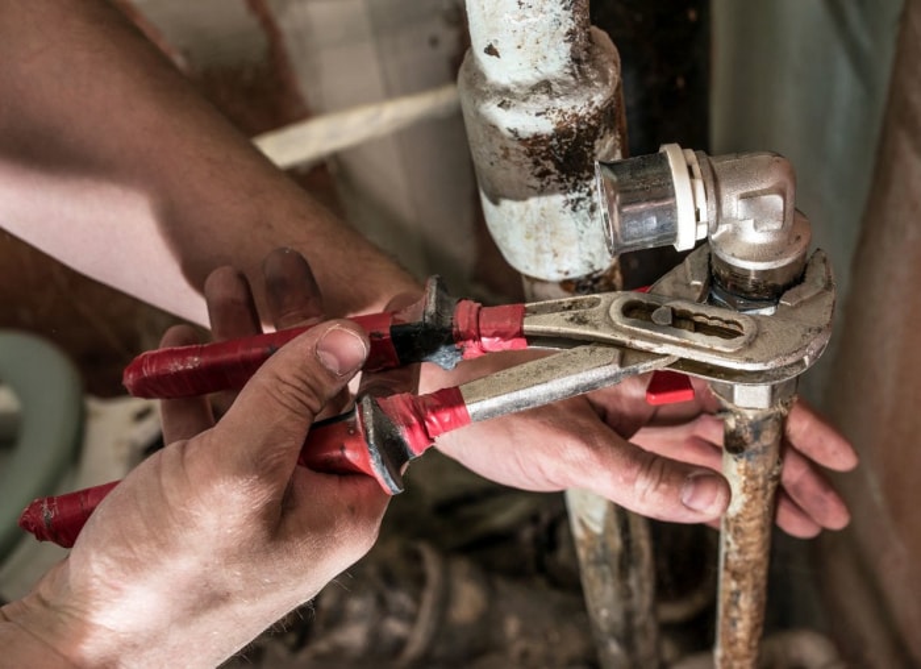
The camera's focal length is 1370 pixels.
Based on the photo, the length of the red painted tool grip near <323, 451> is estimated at 15 centimeters.
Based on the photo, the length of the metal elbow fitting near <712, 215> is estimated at 7 centimeters.
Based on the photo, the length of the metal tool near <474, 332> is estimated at 27 centimeters.
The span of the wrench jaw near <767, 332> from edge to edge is 5 centimeters.
